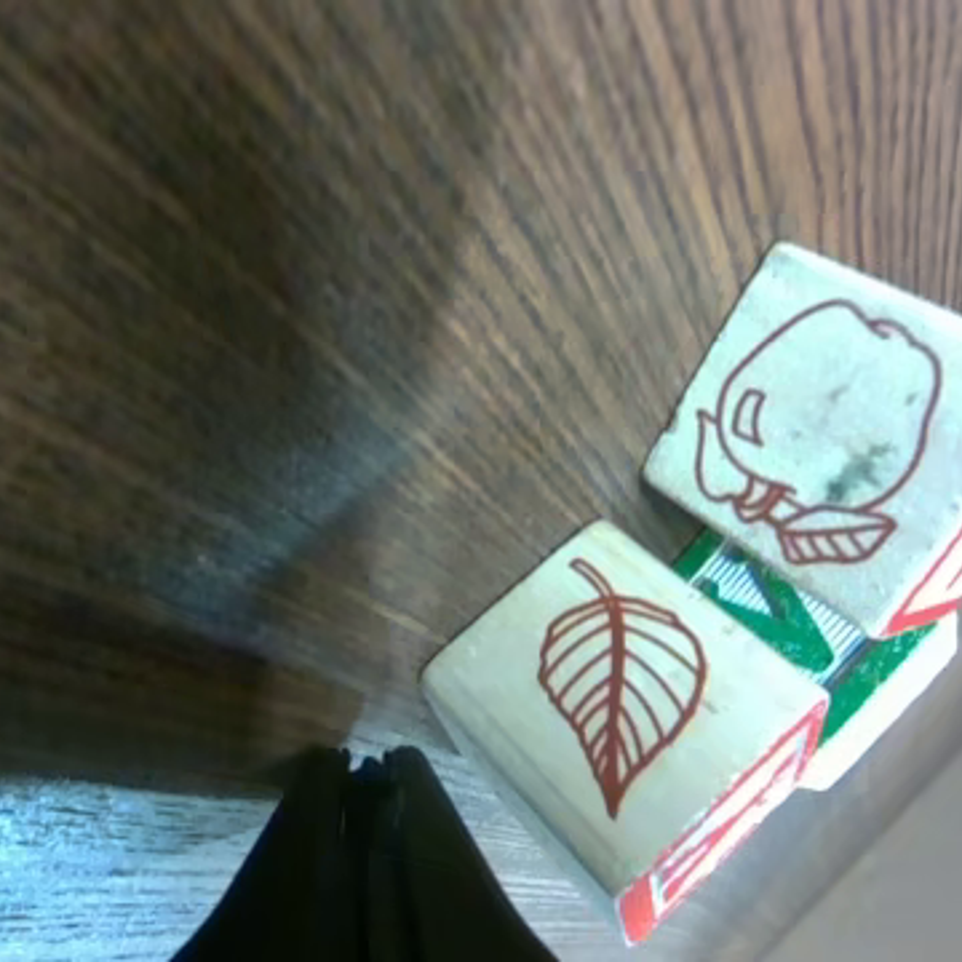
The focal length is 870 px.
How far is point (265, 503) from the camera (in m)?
0.067
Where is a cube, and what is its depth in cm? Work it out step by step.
Position in the image: (869, 442)
Opposite edges: (780, 575), (953, 314)
Apparent span = √((953 − 780)² + (575 − 314)²) = 313 px
True span ≈ 2.9 cm
Distance from the camera = focal length × true span ÷ apparent span = 870 × 2.9 ÷ 313 = 8.1 cm
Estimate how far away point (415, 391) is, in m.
0.070
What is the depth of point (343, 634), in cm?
8.3
